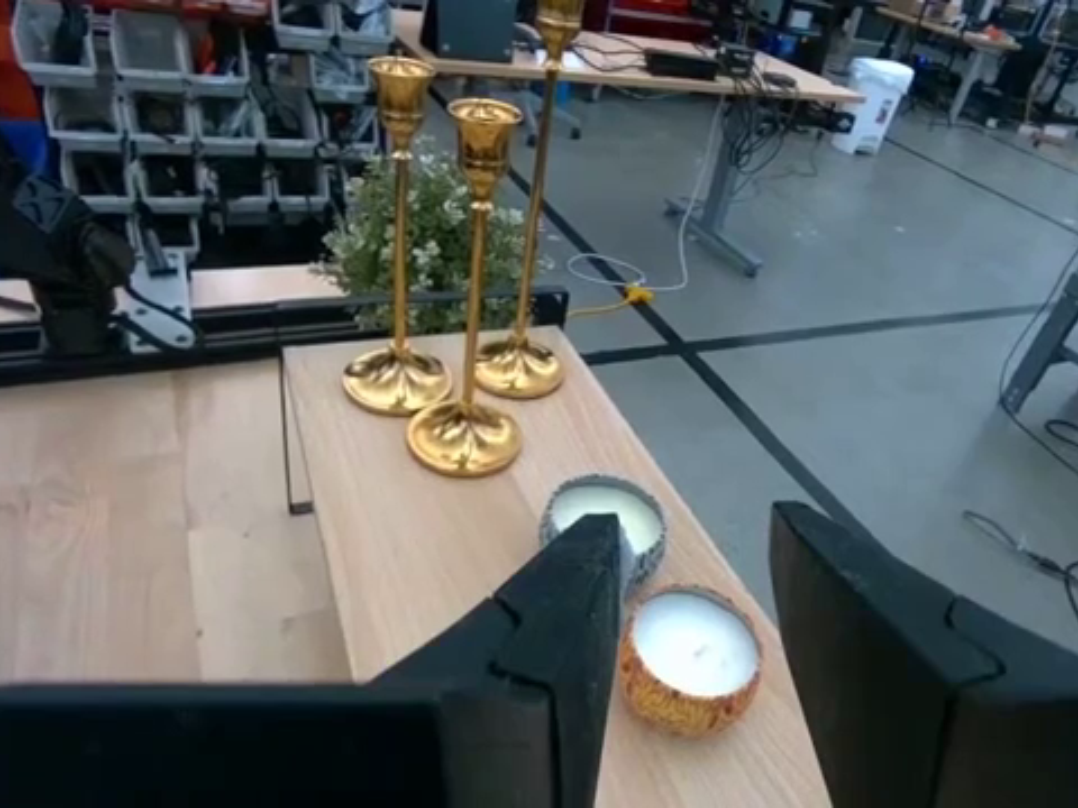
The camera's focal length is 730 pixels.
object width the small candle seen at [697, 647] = 0.054 meters
